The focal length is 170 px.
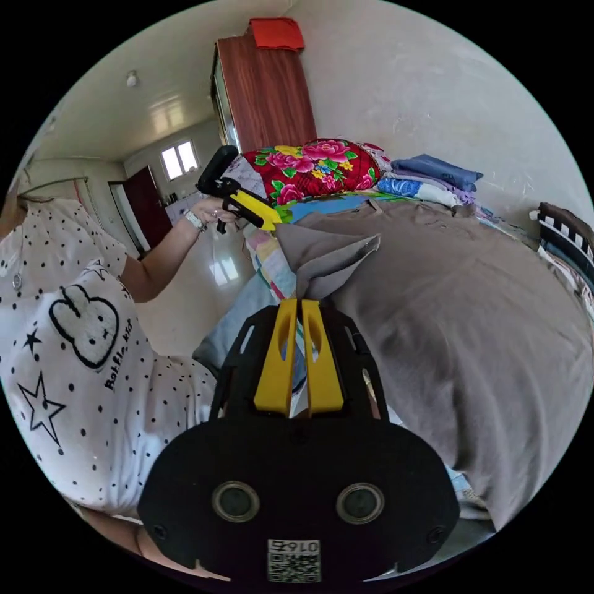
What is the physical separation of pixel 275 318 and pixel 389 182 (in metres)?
0.960

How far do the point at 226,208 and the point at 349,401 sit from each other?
37.8 centimetres

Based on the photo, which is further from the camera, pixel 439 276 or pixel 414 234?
pixel 414 234

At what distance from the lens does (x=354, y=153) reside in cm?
78.2

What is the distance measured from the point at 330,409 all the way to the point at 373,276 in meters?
0.240

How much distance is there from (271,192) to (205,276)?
1.456 meters

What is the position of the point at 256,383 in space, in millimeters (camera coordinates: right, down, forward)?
(-18, 33, 66)

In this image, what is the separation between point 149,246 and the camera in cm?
355.1

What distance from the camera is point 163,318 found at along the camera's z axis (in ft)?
4.513

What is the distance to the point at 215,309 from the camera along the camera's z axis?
4.484ft

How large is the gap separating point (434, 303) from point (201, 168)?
511.3 centimetres

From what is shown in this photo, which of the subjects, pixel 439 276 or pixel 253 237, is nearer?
pixel 439 276

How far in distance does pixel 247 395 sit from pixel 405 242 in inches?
15.46

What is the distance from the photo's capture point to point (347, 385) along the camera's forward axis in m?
0.065

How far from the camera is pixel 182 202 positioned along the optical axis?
326.2 centimetres

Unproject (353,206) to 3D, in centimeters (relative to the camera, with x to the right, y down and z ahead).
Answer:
(21.0, -37.2, 59.3)

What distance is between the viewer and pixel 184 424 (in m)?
0.185

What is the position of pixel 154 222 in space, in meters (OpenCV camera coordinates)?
(-3.714, -2.046, 3.232)

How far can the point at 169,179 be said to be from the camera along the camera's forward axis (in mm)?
2913

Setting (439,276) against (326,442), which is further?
(439,276)

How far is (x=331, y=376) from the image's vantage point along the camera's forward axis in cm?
6.8

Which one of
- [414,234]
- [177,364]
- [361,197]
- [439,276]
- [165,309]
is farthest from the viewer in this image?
[165,309]

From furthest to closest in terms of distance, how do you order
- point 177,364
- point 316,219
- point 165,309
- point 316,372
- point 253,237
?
1. point 165,309
2. point 253,237
3. point 316,219
4. point 177,364
5. point 316,372
